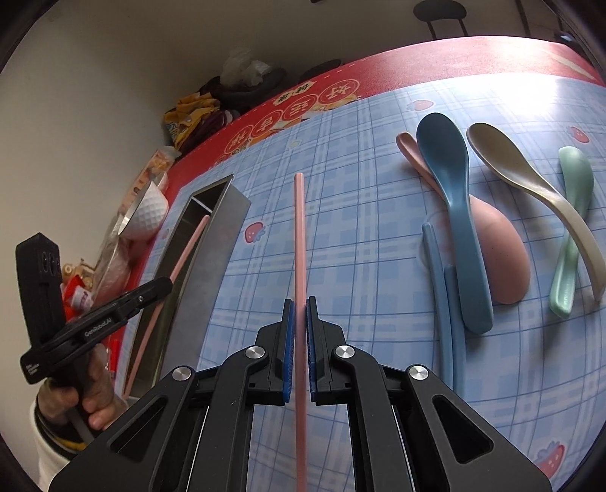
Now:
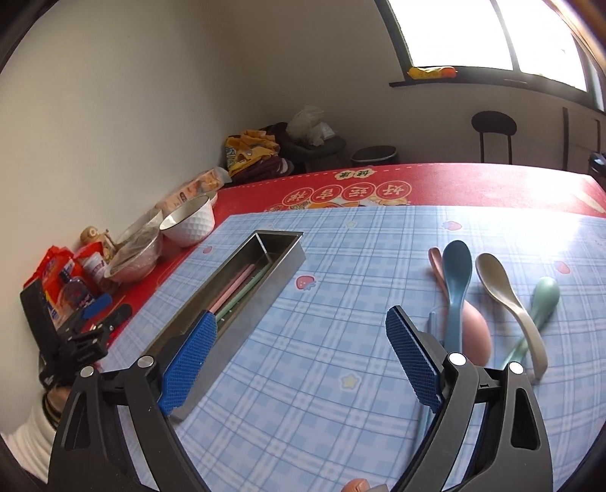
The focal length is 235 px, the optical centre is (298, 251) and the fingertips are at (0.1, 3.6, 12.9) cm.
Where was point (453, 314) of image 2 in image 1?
[458, 220]
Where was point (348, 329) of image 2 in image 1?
[312, 280]
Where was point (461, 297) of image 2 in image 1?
[464, 191]
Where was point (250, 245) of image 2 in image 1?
[189, 212]
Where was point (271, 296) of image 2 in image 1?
[219, 263]
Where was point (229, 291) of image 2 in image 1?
[175, 275]
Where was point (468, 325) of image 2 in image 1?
[486, 233]
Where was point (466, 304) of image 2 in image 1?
[473, 200]
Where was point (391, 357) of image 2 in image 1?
[379, 309]
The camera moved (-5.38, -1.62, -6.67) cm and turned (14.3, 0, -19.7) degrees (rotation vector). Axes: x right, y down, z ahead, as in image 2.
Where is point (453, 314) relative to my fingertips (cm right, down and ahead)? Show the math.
Same point in image 1: (458, 220)
Lens distortion: too large to triangulate
Estimated depth ≈ 16.4 cm
Right of the camera ≈ 13.3 cm
Down from the camera ≈ 5.4 cm
Offset = (right, down, depth) − fingertips = (13.3, 5.4, 16.4) − (0.1, 3.6, 12.9) = (13.2, 1.8, 3.5) cm
Between the fingers? no
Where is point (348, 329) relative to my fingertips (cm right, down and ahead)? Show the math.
Same point in image 1: (312, 280)
Lens distortion: small
Corrected for the turn = (312, 280) rotated by (-14.3, 0, 19.7) degrees = (291, 345)
Disparity in x = 291 − 348 = -57 px
Pixels from centre = 291 − 298 = -7 px
Depth = (focal length × move right − pixels from centre × move ahead) / disparity = (235 × (-5.38) − (-7) × (-6.67)) / (-57) = (-1264.3 − 46.69) / (-57) = -1310.99 / (-57) = 23.0 cm
Right of the camera ≈ 5.2 cm
Down from the camera ≈ 8.1 cm
Offset = (right, down, depth) − fingertips = (5.2, 8.1, 23.0) − (0.1, 3.6, 12.9) = (5.1, 4.5, 10.1) cm
Between the fingers? no
